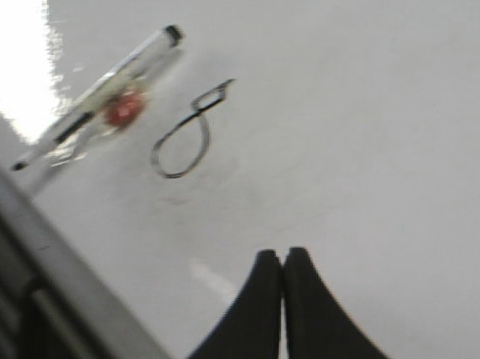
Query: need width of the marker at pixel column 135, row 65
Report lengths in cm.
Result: 1.7
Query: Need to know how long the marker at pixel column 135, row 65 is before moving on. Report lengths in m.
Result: 0.151
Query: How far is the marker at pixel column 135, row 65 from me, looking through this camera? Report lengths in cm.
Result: 33.4
